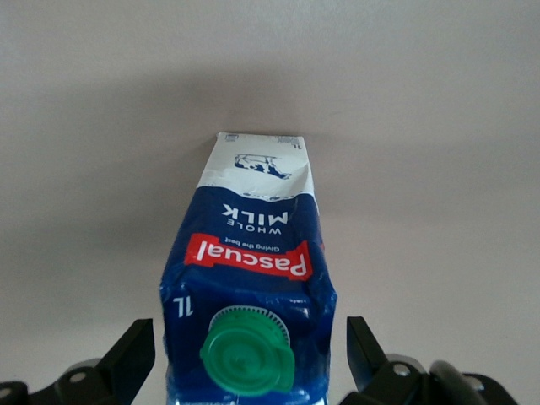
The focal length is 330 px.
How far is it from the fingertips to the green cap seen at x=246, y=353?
4.6 cm
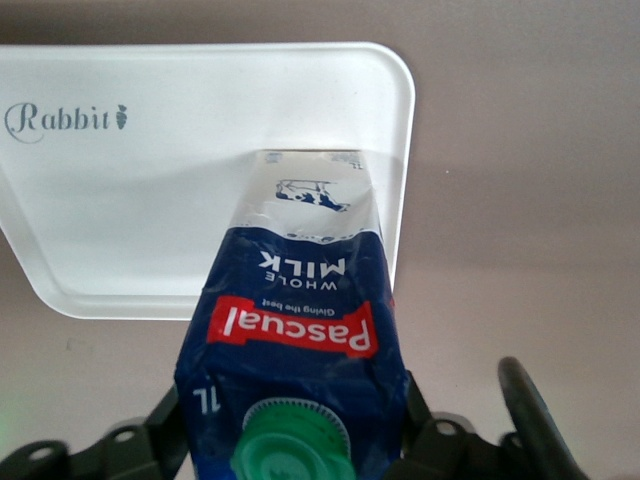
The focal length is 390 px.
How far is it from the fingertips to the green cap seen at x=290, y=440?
5.8 cm
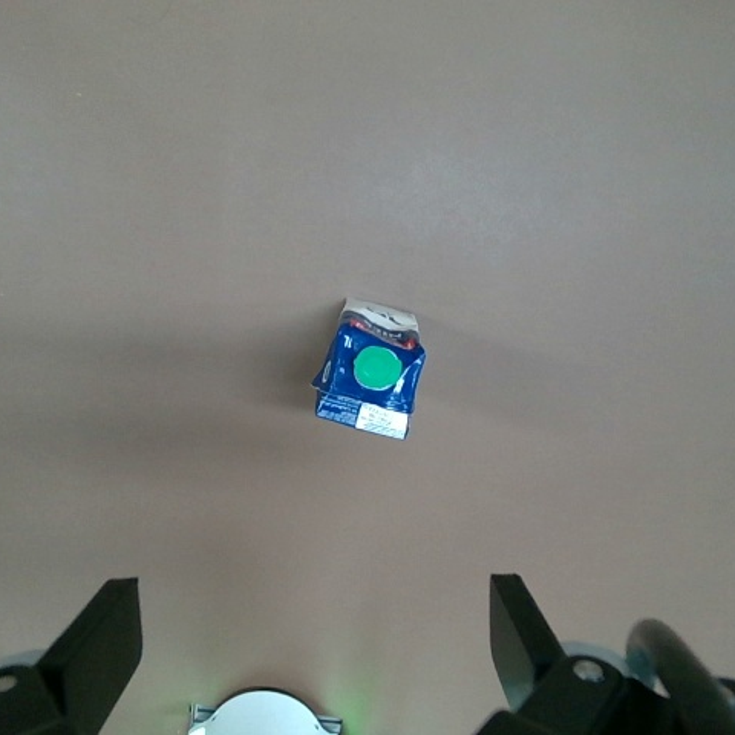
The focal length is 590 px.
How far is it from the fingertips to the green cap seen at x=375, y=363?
28.4 cm
